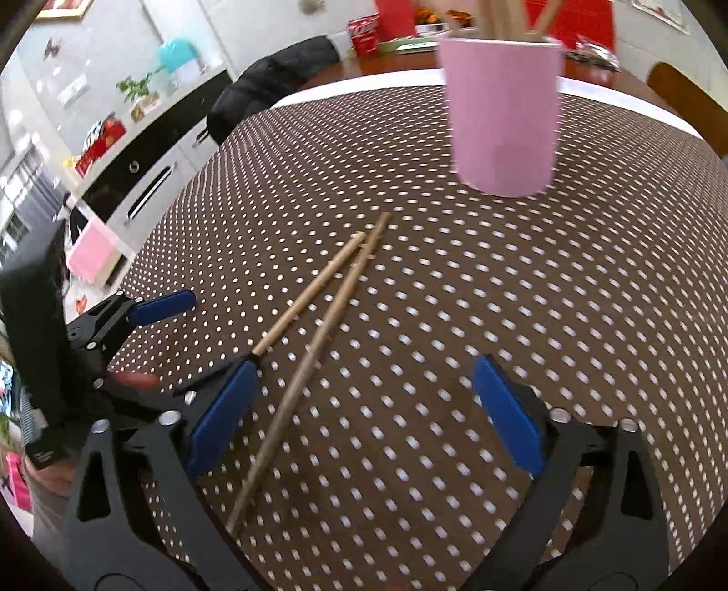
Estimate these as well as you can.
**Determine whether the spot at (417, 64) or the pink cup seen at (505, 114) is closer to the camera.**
The pink cup seen at (505, 114)

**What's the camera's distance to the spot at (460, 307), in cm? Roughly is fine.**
14 cm

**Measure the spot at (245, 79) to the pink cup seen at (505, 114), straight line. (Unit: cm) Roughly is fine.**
66 cm

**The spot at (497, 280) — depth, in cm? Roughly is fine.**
14 cm

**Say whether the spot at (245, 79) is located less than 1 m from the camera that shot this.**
Yes

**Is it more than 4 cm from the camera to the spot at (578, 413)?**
Yes

